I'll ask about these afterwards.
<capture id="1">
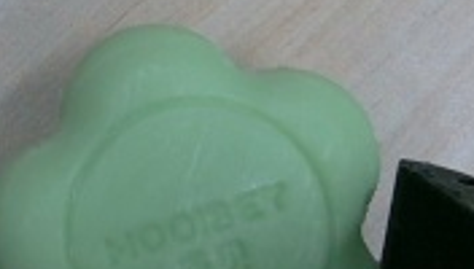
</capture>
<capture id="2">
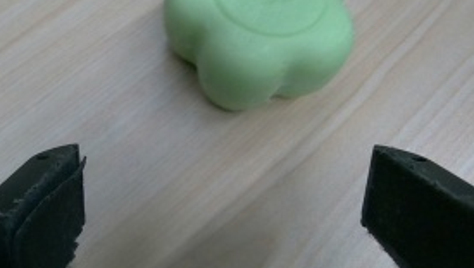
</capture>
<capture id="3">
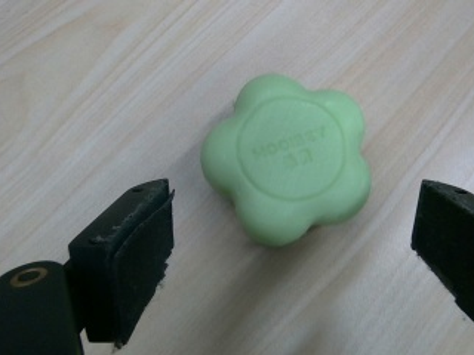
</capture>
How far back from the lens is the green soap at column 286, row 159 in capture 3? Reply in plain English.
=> It's roughly 11 cm from the lens.
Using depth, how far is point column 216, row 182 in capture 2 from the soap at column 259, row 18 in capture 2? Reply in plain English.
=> It's about 6 cm.
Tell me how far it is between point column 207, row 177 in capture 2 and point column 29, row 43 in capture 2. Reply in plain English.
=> Estimated: 9 cm.
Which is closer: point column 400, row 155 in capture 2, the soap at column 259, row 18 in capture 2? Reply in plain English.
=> That's point column 400, row 155 in capture 2.
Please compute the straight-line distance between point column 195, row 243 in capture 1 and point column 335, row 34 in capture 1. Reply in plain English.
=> ~6 cm
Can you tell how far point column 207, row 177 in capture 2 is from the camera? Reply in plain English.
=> That's 13 cm.
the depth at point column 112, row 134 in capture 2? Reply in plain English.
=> 13 cm or so.
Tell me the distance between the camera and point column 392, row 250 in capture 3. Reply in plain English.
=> Around 14 cm.
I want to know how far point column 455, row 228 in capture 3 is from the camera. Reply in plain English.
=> 7 cm, roughly.
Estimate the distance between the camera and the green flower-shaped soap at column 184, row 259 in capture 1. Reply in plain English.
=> Roughly 8 cm from the viewpoint.
